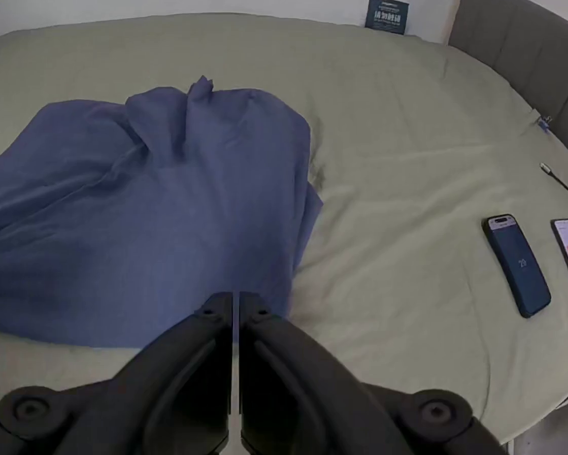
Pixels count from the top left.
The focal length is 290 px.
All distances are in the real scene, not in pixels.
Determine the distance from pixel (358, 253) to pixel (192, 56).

529 mm.

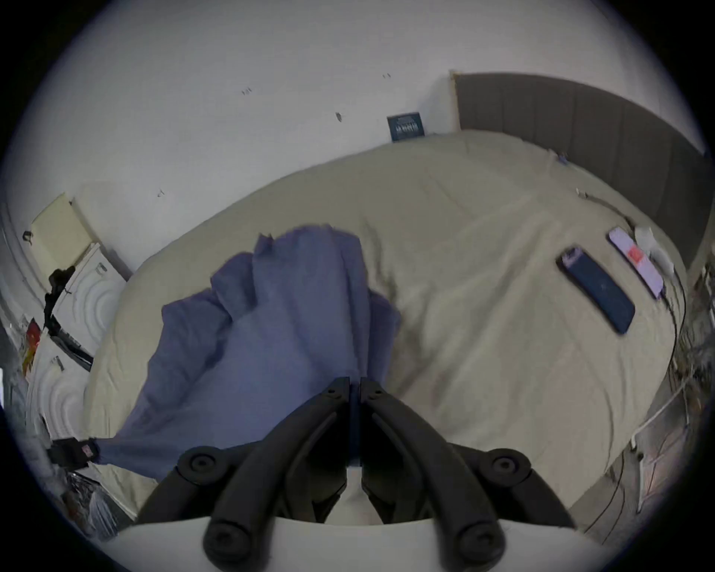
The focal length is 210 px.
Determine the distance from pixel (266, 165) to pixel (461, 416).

1080 mm.

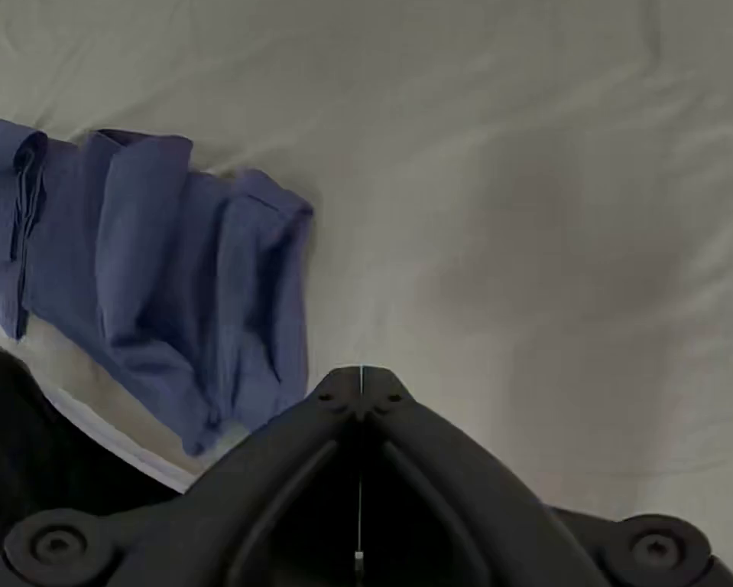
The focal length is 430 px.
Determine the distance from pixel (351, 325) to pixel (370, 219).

61 mm.

